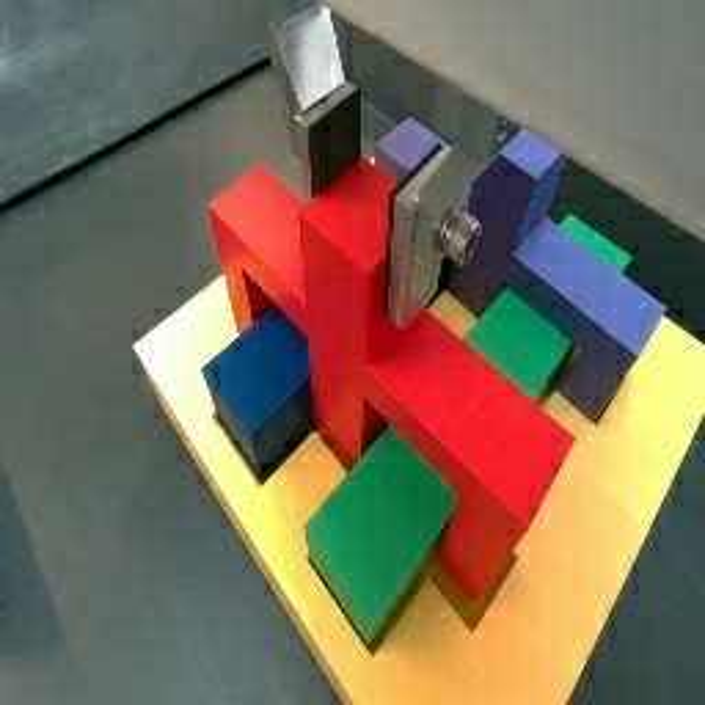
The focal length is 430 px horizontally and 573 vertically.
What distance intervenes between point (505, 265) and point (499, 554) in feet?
0.379

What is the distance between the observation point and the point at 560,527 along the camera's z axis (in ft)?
0.621

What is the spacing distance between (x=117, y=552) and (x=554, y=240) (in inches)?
10.37

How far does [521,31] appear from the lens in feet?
0.199

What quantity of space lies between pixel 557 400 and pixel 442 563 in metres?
0.091

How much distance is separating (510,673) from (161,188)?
373 millimetres

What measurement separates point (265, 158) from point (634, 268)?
0.313 meters

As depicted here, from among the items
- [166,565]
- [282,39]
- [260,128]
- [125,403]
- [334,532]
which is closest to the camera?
[282,39]

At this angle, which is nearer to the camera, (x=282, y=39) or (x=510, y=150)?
(x=282, y=39)

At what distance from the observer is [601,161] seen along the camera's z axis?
0.061 m

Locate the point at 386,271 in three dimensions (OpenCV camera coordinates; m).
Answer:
(0.012, -0.018, 0.126)

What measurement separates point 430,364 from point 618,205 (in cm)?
24.8

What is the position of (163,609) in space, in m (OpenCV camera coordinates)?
(-0.095, 0.102, 0.224)

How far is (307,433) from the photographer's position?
0.212 meters

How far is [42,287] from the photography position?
1.071 feet

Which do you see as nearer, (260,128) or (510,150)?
(510,150)

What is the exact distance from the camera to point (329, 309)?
14.4 centimetres

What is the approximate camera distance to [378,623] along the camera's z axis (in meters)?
0.153

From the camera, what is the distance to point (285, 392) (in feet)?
0.612

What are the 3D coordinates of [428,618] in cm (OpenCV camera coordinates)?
(3.4, 8.0, 17.2)

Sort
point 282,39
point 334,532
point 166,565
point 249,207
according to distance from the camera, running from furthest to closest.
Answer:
point 166,565
point 249,207
point 334,532
point 282,39

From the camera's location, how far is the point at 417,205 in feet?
0.342

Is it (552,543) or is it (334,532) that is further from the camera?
(552,543)
